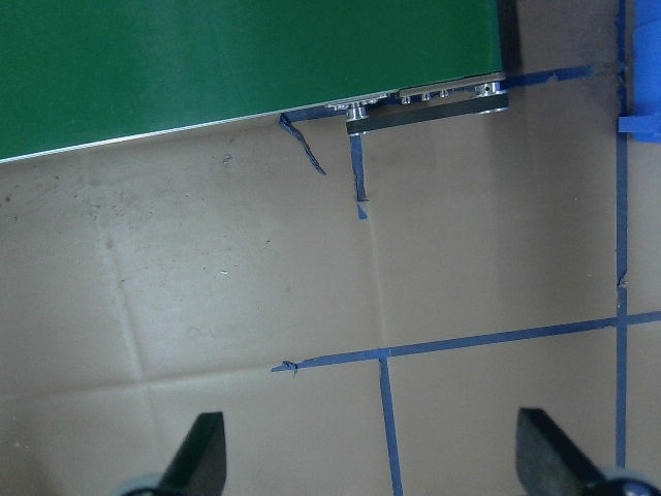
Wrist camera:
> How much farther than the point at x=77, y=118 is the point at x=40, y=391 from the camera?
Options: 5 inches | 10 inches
5 inches
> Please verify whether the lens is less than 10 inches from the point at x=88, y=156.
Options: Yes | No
No
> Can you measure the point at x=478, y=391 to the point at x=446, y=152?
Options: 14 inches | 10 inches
10 inches
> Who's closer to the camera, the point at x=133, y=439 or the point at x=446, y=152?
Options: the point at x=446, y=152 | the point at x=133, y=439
the point at x=446, y=152
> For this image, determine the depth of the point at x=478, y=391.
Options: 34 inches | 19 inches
19 inches
